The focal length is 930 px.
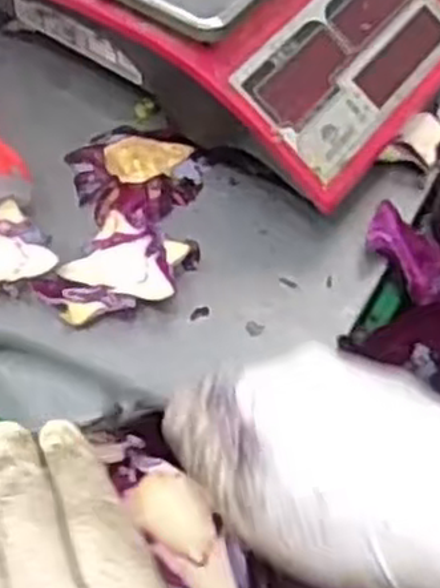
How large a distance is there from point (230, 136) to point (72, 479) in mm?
296

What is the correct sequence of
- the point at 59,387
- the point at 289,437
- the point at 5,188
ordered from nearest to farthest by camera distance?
the point at 289,437 → the point at 59,387 → the point at 5,188

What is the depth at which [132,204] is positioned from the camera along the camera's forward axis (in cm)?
52.9

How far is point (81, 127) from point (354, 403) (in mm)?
326

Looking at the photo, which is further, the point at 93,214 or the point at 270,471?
the point at 93,214

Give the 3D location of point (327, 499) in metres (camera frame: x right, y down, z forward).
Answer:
(0.031, 0.059, 0.275)

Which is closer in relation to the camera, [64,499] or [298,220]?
[64,499]

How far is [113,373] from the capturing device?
18.44 inches

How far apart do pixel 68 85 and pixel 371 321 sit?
0.782 ft

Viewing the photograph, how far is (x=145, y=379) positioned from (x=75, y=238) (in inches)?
3.85

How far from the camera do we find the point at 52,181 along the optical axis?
0.545 m

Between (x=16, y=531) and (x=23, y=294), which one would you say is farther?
(x=23, y=294)

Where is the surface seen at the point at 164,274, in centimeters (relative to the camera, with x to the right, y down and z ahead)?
(-3.0, -1.0, 49.0)

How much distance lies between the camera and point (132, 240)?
0.508 metres

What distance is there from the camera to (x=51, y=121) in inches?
22.43

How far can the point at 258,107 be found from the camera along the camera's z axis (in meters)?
0.497

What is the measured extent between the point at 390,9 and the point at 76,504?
394 millimetres

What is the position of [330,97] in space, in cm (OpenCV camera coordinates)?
(6.1, -10.9, 52.2)

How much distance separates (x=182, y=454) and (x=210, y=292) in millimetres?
194

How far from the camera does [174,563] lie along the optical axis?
0.943 ft

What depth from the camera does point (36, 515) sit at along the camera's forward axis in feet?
0.860

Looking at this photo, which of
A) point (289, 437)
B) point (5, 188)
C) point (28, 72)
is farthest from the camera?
point (28, 72)

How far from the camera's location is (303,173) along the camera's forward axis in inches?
19.71
